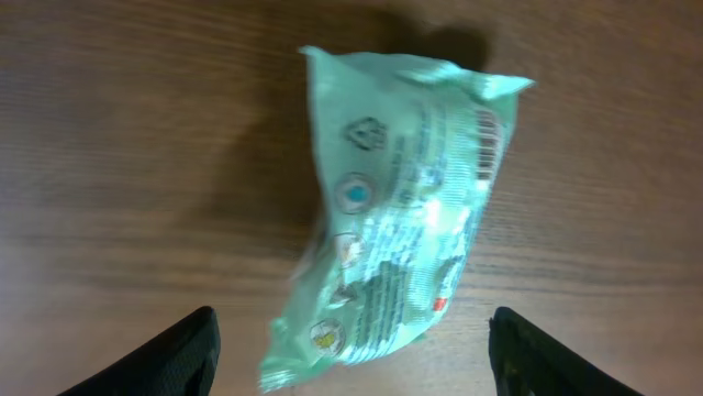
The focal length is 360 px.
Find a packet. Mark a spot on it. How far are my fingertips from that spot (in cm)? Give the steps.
Where the fingertips would meet: pixel (347, 327), depth ≈ 9.5 cm
Packet: pixel (413, 117), depth ≈ 10.4 cm
Forward = object depth − fingertip depth = 10.4 − 9.5 = 0.9 cm
Right of the fingertips ≈ 1.9 cm
Down from the fingertips ≈ -5.8 cm
Distance = √(forward² + right² + down²) = √(0.9² + 1.9² + (-5.8)²) = 6.2 cm
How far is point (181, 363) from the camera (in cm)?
7.6
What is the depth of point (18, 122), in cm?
11.5
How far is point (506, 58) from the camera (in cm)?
14.2
